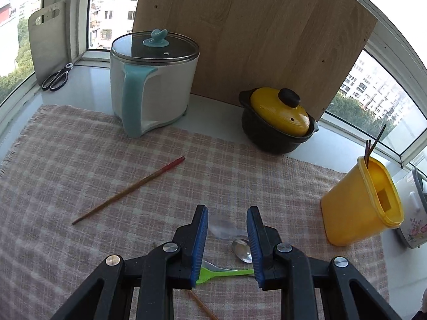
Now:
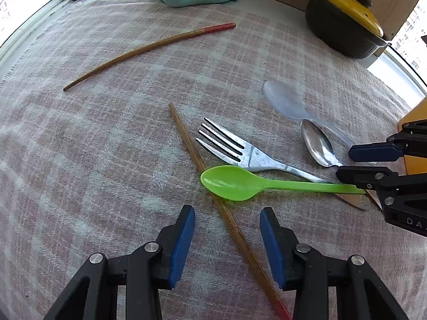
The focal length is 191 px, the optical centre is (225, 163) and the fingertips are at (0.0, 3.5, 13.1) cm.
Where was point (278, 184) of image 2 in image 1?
[222, 274]
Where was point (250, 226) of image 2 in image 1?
[210, 302]
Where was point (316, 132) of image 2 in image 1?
[242, 245]
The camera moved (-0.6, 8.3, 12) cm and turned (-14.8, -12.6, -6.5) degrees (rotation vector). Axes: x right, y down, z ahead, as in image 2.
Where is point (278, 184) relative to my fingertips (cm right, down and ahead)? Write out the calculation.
In image 1: (222, 274)
Lens distortion: too large to triangulate
Depth ≈ 13.4 cm
Right of the camera = (x - centre x) × depth / focal length = (278 - 225) × 13.4 / 191 = 3.7 cm
Down from the camera = (y - centre y) × depth / focal length = (184 - 163) × 13.4 / 191 = 1.5 cm
From the fingertips = (right, down, depth) - fingertips = (3.7, 1.5, 13.4) - (0.0, 3.5, 13.1) = (3.7, -2.0, 0.3) cm
Between the fingers? no
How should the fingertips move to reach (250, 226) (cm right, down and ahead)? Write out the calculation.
In image 1: (210, 302)
Lens distortion: too large to triangulate
Depth ≈ 12.9 cm
Right of the camera ≈ 1.8 cm
Down from the camera ≈ 4.4 cm
From the fingertips = (right, down, depth) - fingertips = (1.8, 4.4, 12.9) - (0.0, 3.5, 13.1) = (1.8, 0.9, -0.2) cm
Between the fingers? yes
